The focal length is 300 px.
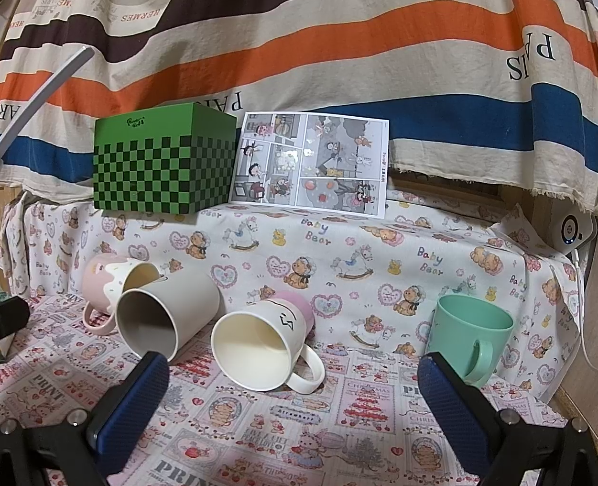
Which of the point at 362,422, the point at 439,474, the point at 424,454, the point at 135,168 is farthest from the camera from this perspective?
the point at 135,168

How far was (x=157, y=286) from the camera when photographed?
0.266 meters

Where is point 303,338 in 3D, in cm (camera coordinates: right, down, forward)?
(0.4, 8.9, 26.6)

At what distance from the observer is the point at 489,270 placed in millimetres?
289

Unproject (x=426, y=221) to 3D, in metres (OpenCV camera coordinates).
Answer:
(0.183, -0.033, 0.394)

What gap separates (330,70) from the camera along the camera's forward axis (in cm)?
39.9

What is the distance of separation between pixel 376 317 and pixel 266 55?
1.408 feet

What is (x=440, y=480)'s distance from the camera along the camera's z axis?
0.145m

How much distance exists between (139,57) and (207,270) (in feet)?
1.175

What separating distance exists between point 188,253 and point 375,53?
397 millimetres

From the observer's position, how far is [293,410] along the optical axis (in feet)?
0.746

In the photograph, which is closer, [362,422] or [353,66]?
[362,422]

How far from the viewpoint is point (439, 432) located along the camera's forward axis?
198 mm

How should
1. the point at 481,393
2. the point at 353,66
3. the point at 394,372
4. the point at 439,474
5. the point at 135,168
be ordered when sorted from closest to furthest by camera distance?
the point at 481,393 → the point at 439,474 → the point at 394,372 → the point at 135,168 → the point at 353,66

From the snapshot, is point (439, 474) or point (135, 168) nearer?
point (439, 474)

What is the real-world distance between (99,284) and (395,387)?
14.43 inches

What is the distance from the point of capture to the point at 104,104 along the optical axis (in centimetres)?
37.8

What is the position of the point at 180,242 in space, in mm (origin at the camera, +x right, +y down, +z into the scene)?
(-150, -3, 352)

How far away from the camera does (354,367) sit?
30.1cm

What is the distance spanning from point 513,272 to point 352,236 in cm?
20.7

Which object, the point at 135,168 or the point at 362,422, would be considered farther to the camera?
the point at 135,168

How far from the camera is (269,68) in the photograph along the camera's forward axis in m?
0.417

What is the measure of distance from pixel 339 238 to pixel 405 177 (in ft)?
0.589
